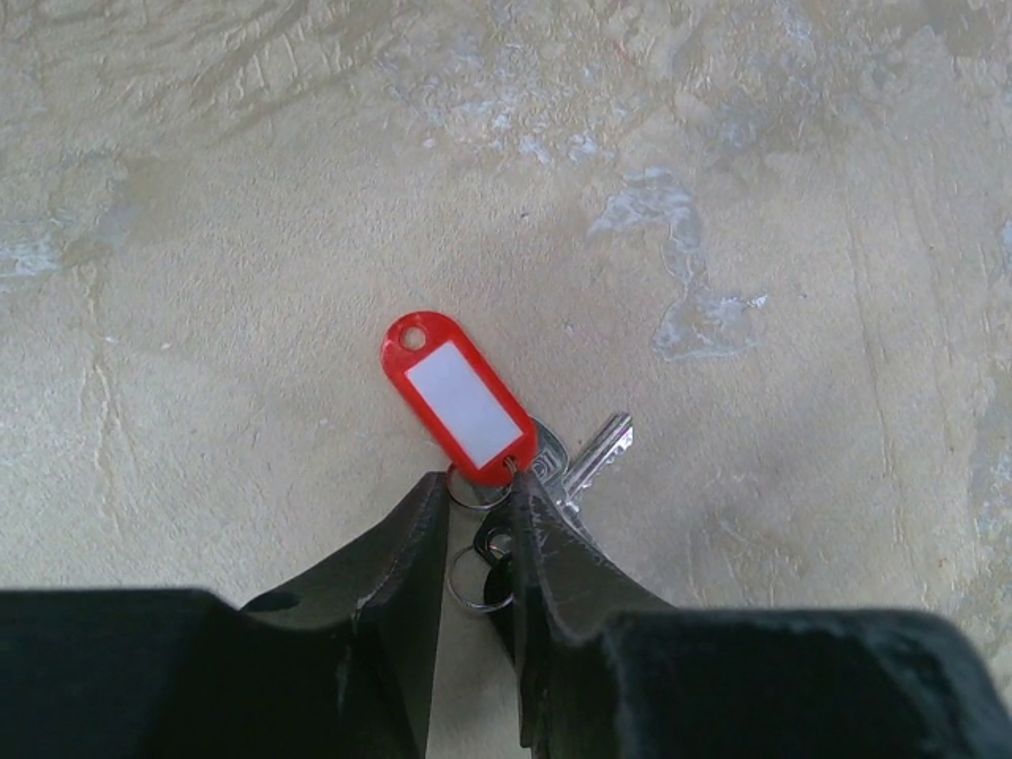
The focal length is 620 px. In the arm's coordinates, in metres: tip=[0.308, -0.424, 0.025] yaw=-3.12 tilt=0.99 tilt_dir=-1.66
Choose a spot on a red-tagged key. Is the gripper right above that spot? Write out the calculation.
Red-tagged key: pixel (483, 427)
Where the gripper would land: (479, 488)
Error right in the image ≈ 0.000 m
Error up in the image ≈ 0.015 m
Image right, in the arm's axes = (cos(yaw), sin(yaw)) = (cos(-3.12), sin(-3.12)) = (-1.000, -0.022)
Image up, in the arm's axes = (-sin(yaw), cos(yaw)) = (0.022, -1.000)
Move = error right × image right + error up × image up = 0.000 × (-1.000, -0.022) + 0.015 × (0.022, -1.000) = (0.000, -0.015) m
Goal = tip + move = (0.308, -0.424) + (0.000, -0.015) = (0.308, -0.439) m
Length of the move = √(0.000² + (-0.015)²) = 0.015 m
Lined up (within 0.02 m)? 0.015 < 0.02, so yes
